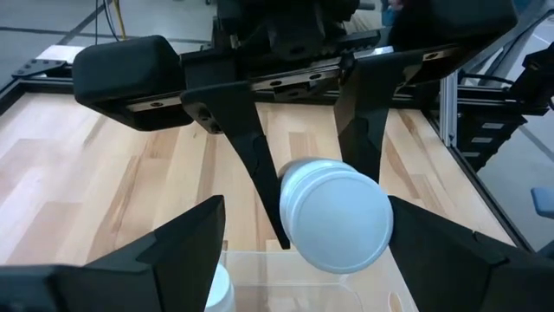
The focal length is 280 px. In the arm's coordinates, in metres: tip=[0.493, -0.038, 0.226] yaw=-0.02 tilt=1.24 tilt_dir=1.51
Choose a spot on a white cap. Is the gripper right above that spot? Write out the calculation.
White cap: at (339, 224)
Spot straight below the gripper: (305, 208)
Gap right in the image ≈ 0.009 m
Gap up in the image ≈ -0.012 m
Image right, in the arm's axes = (cos(yaw), sin(yaw)) = (cos(-0.02), sin(-0.02)) = (1.000, -0.020)
Image up, in the arm's axes = (-sin(yaw), cos(yaw)) = (0.020, 1.000)
Move = gap right * image right + gap up * image up = 0.009 * (1.000, -0.020) + (-0.012) * (0.020, 1.000) = (0.009, -0.012) m
Target = tip + move = (0.493, -0.038) + (0.009, -0.012) = (0.502, -0.050) m
Length of the move = sqrt(0.009^2 + (-0.012)^2) = 0.015 m
Lined up (within 0.02 m)? 0.015 < 0.02, so yes
